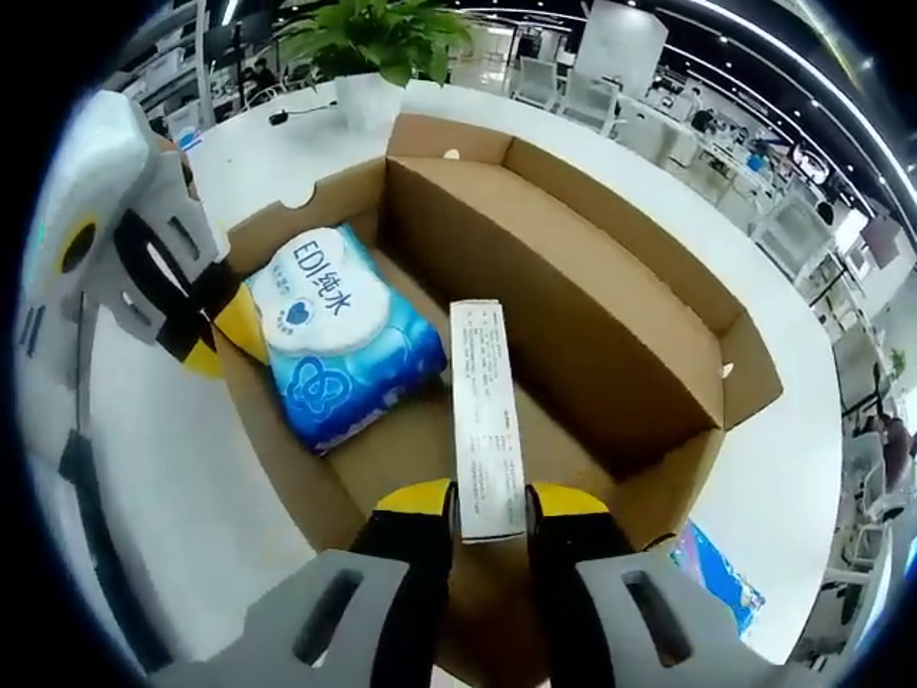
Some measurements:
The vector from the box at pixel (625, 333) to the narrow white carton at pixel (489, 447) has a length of 82 millimetres.
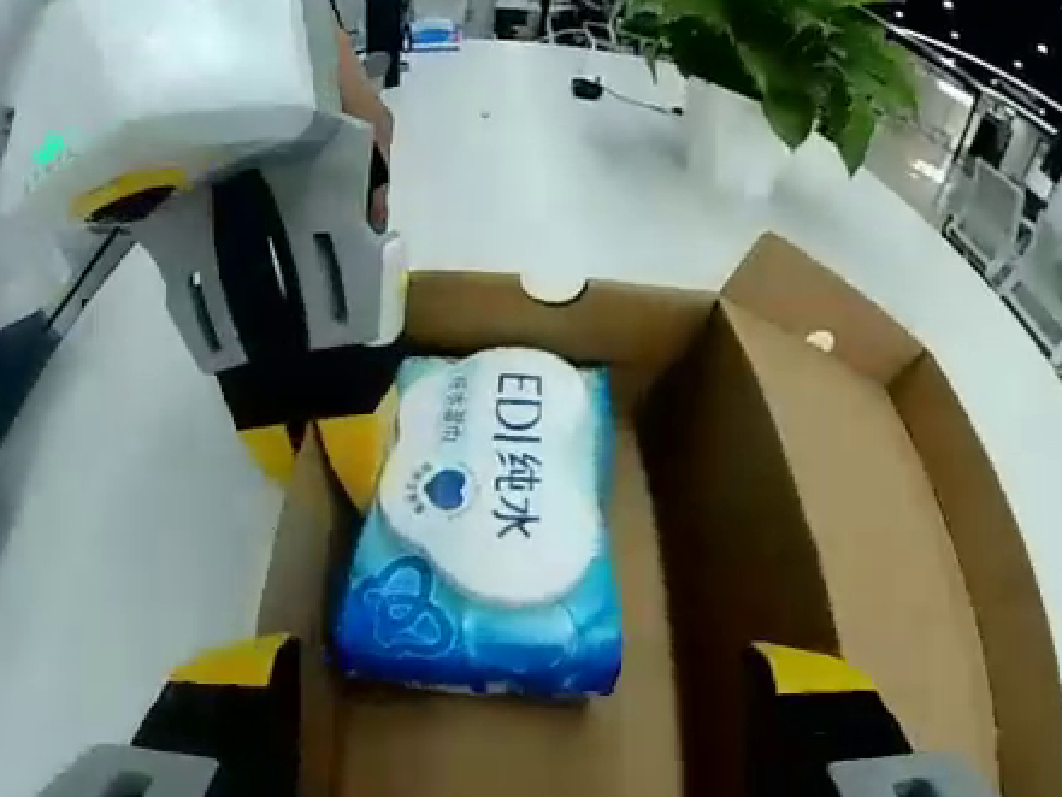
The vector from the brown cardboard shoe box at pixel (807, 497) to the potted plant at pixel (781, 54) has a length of 488 millimetres.
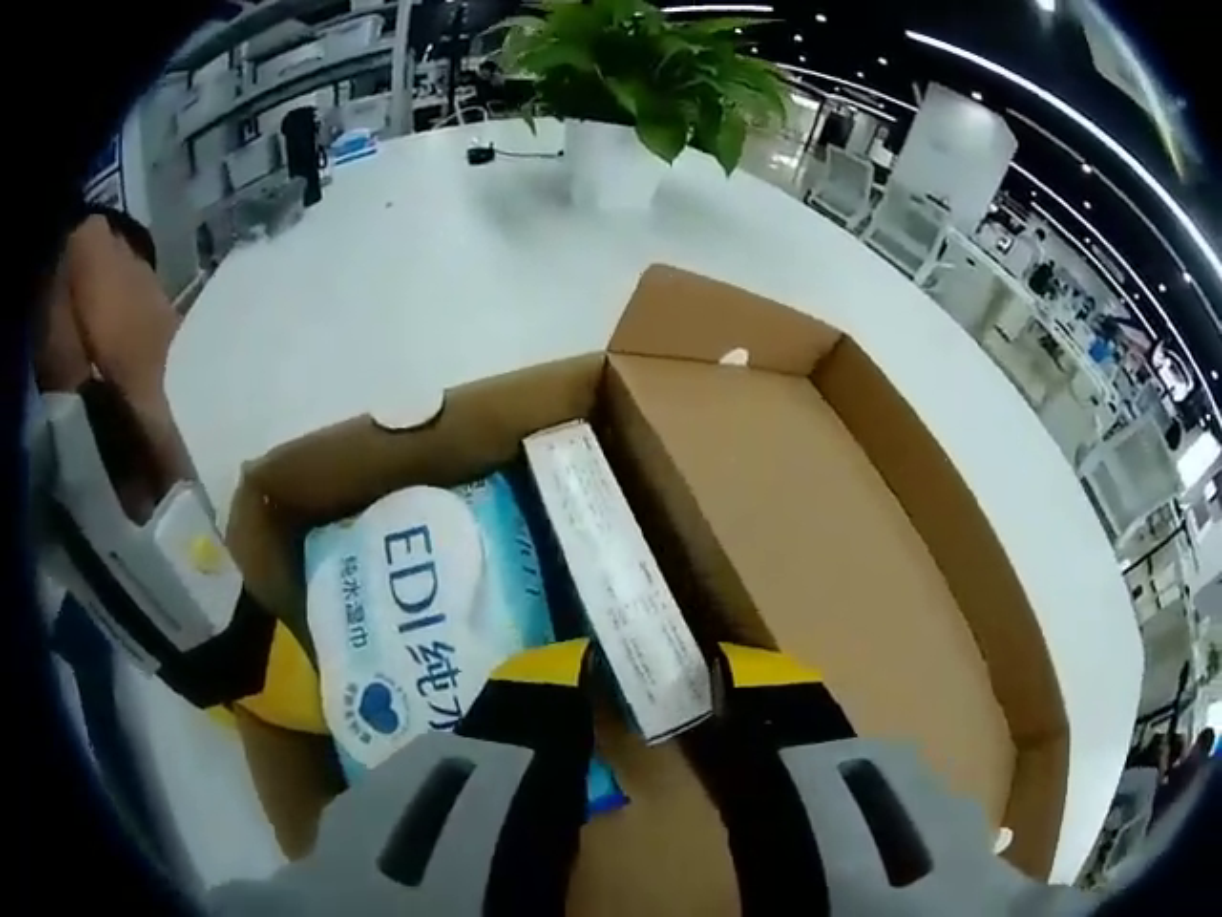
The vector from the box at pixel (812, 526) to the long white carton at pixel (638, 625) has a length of 70 millimetres.
